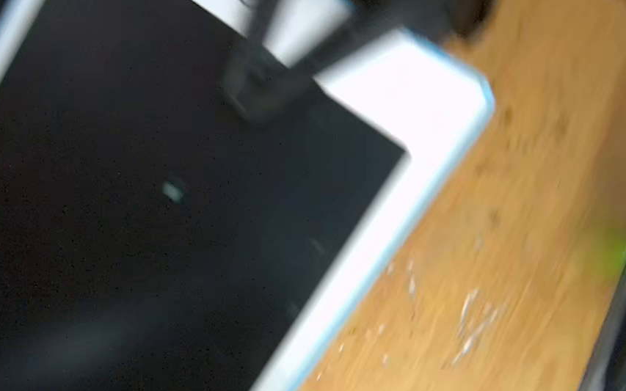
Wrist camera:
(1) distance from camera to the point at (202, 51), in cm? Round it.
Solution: About 19 centimetres
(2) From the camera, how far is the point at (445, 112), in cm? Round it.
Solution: About 16 centimetres
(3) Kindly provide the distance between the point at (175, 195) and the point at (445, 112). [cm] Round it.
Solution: About 10 centimetres
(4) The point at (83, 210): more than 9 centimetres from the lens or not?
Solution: Yes
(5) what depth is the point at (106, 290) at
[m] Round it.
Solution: About 0.18 metres
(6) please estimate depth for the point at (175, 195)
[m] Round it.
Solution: About 0.18 metres
